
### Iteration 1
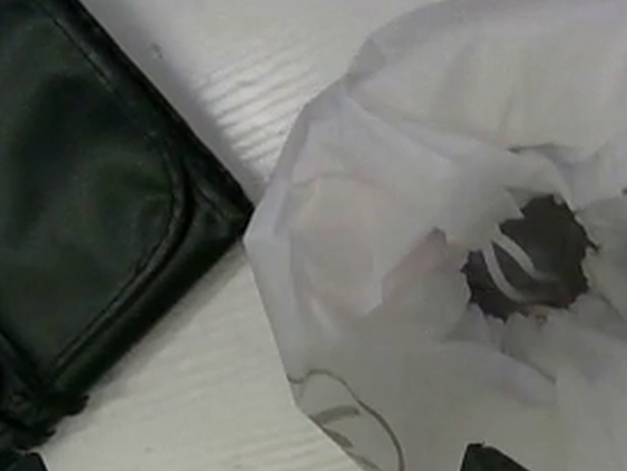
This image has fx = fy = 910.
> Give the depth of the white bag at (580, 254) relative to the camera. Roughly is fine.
19 centimeters
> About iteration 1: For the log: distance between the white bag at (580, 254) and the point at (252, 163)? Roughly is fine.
14 centimeters

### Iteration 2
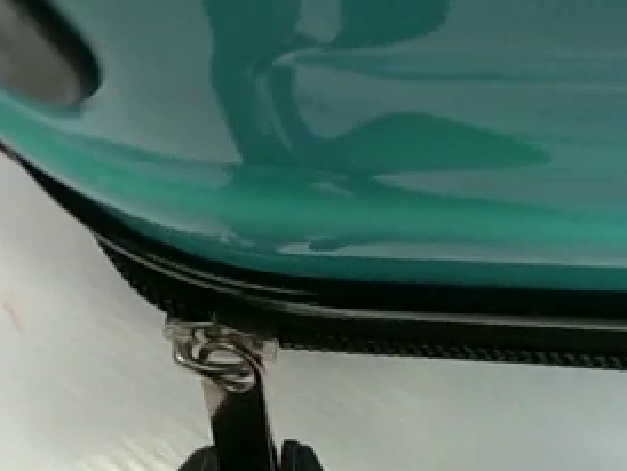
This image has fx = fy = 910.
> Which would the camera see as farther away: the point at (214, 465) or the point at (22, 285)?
the point at (22, 285)

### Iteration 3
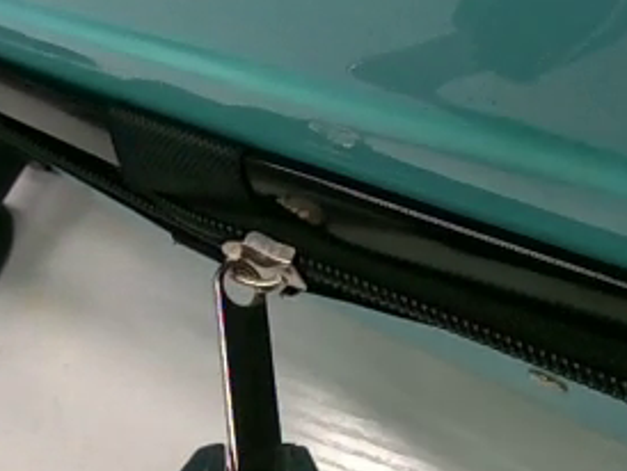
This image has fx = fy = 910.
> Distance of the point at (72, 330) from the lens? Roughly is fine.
31 centimeters
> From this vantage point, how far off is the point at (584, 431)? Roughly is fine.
23 centimeters
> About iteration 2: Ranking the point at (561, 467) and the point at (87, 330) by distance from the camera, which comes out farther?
the point at (87, 330)
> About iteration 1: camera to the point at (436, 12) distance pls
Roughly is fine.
20 centimeters
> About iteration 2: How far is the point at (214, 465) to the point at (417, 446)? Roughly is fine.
10 centimeters
